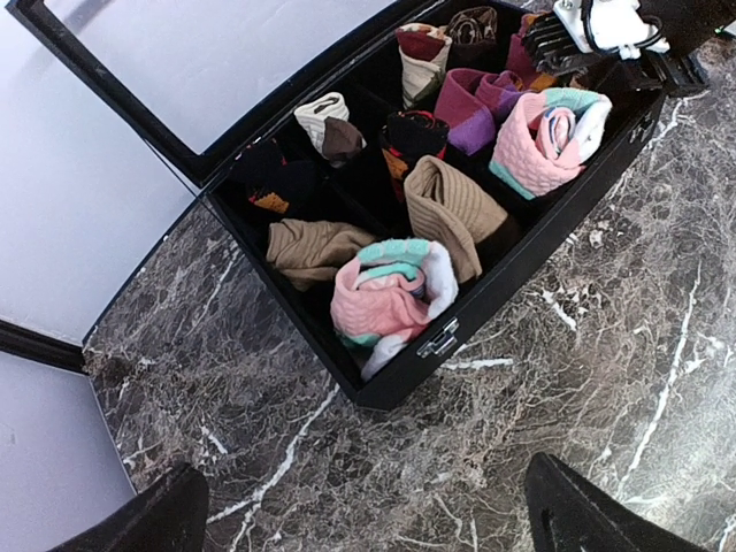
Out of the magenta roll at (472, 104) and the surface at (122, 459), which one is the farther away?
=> The surface at (122, 459) is further.
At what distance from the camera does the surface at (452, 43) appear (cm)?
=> It's about 31.0cm away.
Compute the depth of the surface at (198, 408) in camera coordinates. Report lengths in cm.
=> Depth: 35.2cm.
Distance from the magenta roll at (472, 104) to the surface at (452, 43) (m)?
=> 0.084m
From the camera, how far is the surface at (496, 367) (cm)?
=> Its depth is about 27.7cm.
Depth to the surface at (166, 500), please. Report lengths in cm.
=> Approximately 7.2cm.
